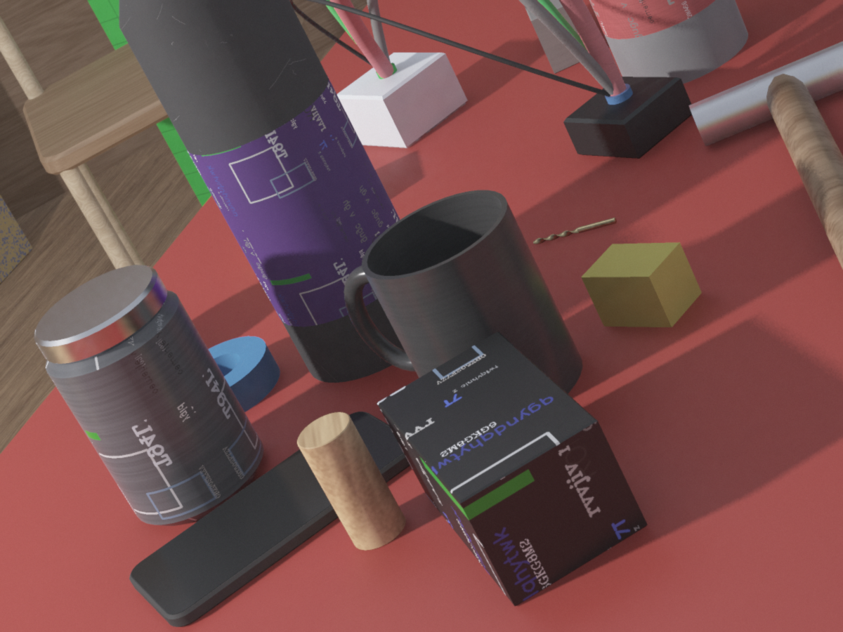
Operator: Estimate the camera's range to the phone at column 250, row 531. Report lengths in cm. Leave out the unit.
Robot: 95.0
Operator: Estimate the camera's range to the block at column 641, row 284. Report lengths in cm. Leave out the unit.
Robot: 95.1
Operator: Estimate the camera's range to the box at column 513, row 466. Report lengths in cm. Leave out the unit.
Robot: 79.0
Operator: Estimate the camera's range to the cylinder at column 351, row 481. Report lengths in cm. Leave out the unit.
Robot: 88.3
